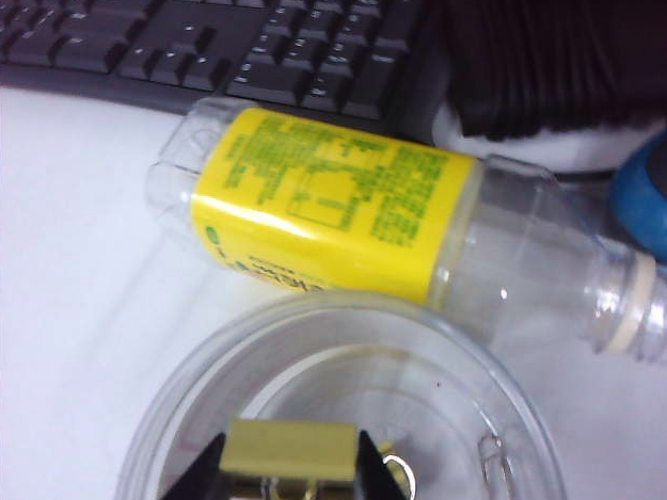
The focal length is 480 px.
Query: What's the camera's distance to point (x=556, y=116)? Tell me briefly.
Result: Roughly 0.193 metres from the viewpoint.
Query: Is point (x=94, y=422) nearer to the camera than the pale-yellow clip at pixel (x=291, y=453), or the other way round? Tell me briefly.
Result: The pale-yellow clip at pixel (x=291, y=453), I think.
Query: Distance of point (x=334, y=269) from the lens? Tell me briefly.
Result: It's about 0.148 metres away.
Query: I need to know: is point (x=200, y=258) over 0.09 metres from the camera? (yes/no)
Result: yes
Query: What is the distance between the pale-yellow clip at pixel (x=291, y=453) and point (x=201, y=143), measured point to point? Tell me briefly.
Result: Approximately 0.118 metres.
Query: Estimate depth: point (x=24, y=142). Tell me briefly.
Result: Roughly 0.274 metres.
